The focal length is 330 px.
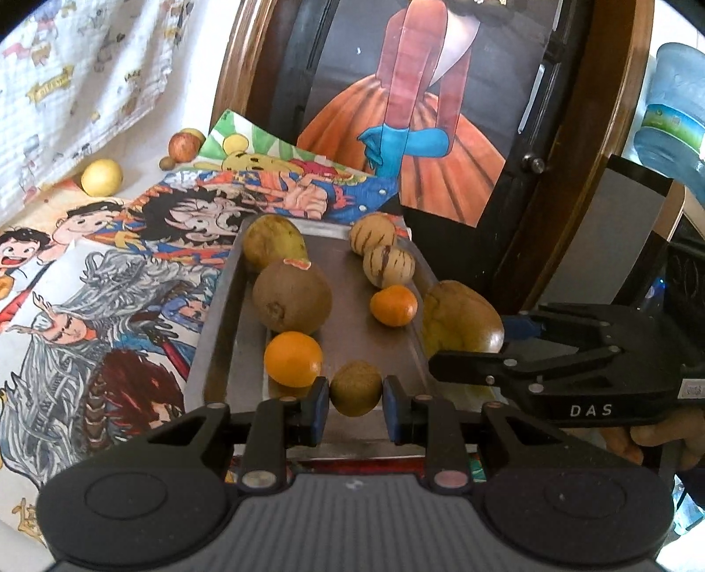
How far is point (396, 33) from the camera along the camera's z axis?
0.632 metres

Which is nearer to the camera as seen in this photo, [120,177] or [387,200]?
[120,177]

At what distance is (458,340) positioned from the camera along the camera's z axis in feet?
0.579

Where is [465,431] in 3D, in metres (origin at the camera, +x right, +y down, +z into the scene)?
(0.034, 0.039, 0.092)

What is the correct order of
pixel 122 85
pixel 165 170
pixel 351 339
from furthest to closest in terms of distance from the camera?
1. pixel 165 170
2. pixel 122 85
3. pixel 351 339

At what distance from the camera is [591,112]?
0.611m

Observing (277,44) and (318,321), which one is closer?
(318,321)

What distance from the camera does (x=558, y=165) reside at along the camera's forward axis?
2.519ft

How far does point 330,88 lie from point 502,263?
2.537 ft

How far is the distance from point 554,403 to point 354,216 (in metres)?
0.377

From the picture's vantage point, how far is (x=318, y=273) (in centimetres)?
22.4

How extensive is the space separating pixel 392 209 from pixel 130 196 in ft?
1.239

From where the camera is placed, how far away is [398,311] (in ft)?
0.852

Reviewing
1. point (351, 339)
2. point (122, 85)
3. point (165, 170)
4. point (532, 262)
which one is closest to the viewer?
point (351, 339)

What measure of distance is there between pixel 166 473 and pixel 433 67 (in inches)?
37.79

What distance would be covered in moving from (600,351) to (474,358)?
7.1 centimetres

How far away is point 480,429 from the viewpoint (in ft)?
0.300

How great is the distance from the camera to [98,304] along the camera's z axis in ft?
0.616

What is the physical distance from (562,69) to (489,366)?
107.3 cm

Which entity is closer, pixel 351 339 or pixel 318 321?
pixel 318 321

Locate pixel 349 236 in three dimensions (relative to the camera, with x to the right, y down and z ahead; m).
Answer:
(-0.007, -0.082, 0.391)

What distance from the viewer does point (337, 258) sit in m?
0.346

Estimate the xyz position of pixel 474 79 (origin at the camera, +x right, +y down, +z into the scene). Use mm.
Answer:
(331, -626, 705)
